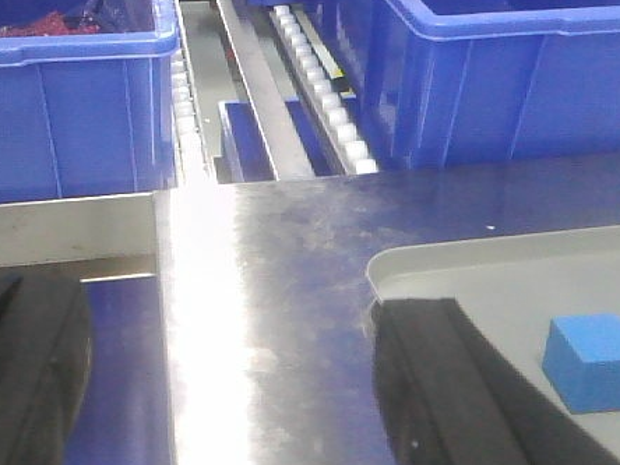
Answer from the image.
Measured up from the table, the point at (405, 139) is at 2.0 cm.
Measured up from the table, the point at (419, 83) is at 7.9 cm.
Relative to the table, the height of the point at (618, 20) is 13.5 cm.
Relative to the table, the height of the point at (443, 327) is 21.9 cm.
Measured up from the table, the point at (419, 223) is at 0.0 cm.
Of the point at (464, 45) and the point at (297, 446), the point at (464, 45) is higher.
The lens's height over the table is 28.9 cm.
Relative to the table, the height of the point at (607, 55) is 10.2 cm.
